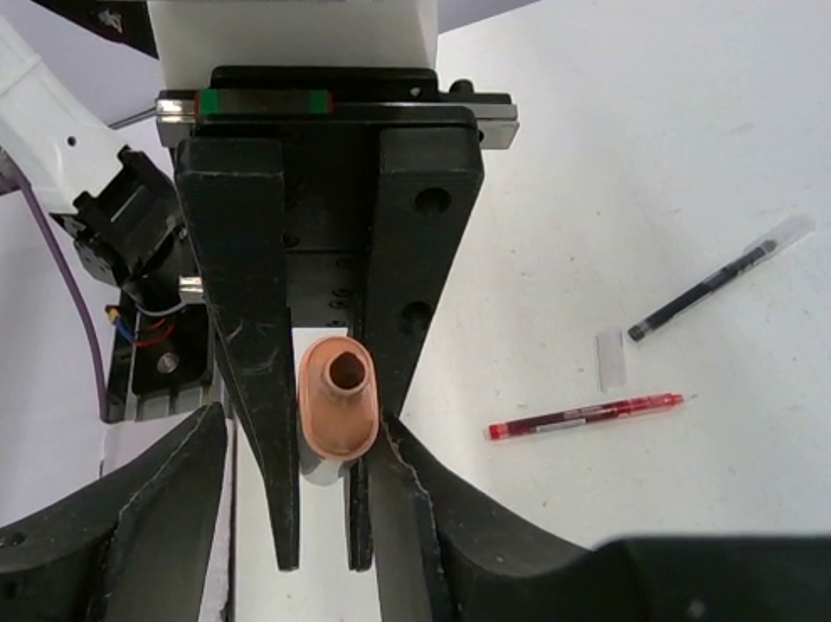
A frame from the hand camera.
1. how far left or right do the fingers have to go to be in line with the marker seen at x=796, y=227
Right 32.2 cm
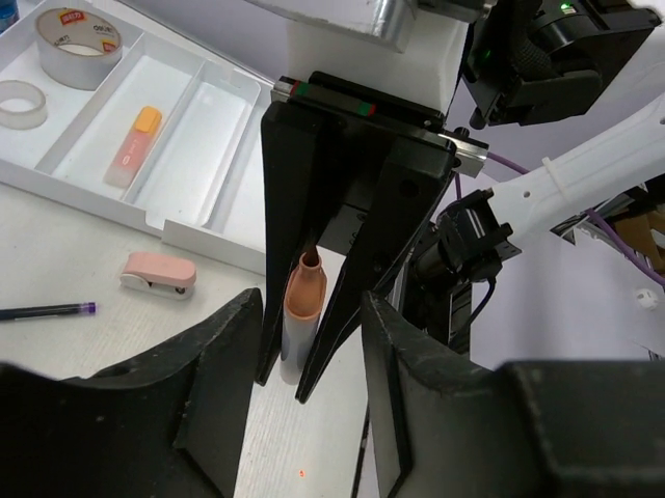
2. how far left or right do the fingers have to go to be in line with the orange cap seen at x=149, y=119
Left 20.0 cm
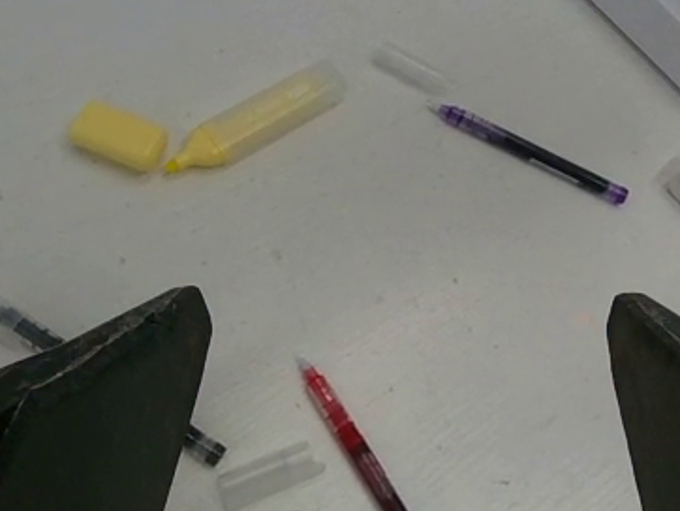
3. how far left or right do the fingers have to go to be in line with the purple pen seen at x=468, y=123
Right 2.4 cm
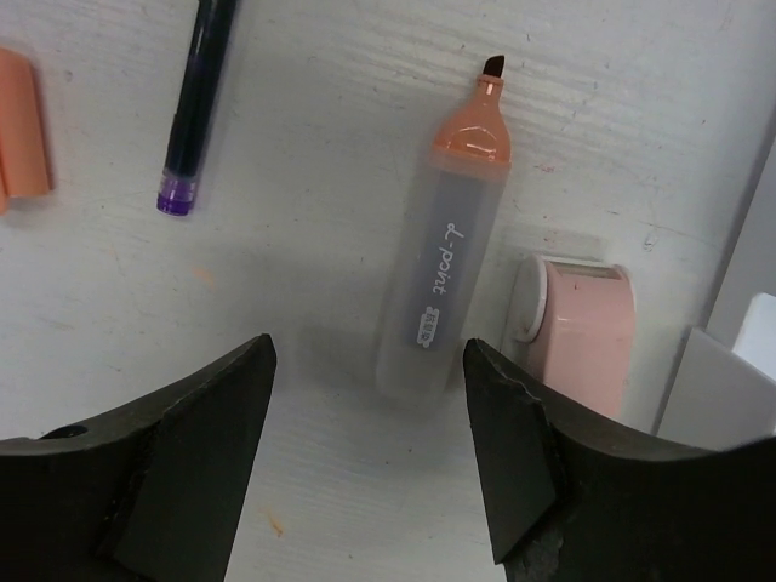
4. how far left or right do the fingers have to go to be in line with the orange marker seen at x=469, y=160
Right 2.8 cm
